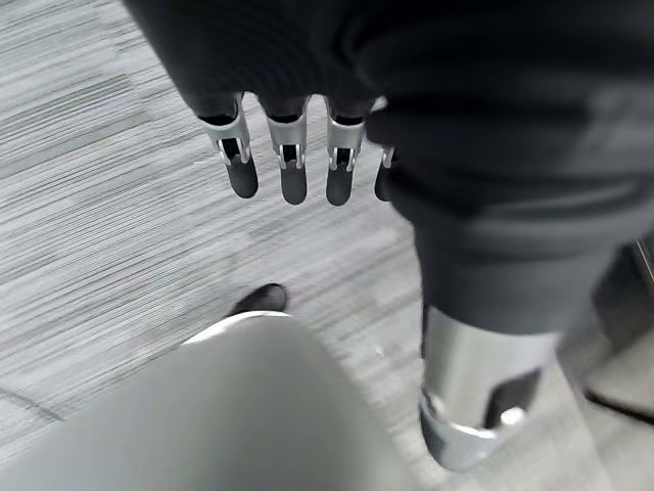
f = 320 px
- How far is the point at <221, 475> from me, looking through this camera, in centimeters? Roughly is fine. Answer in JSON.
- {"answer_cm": 15}
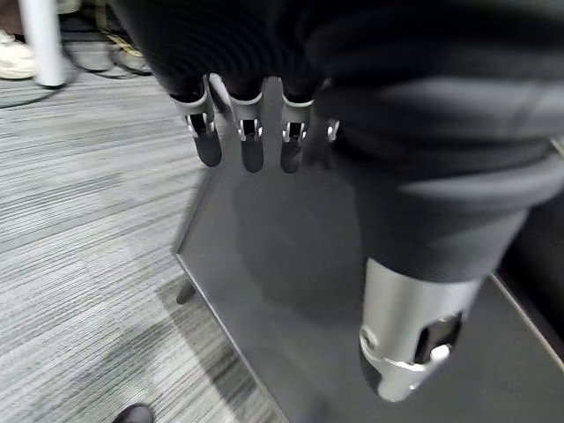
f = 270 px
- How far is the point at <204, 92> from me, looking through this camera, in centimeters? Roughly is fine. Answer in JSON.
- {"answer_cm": 12}
